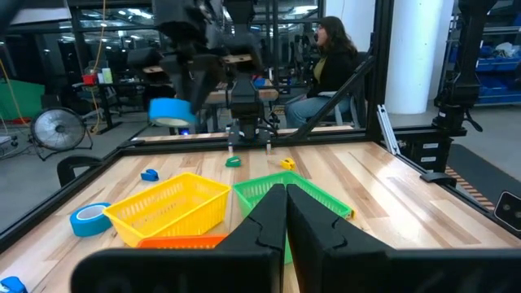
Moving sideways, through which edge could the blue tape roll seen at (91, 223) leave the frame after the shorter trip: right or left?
Left.
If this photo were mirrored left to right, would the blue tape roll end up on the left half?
No.
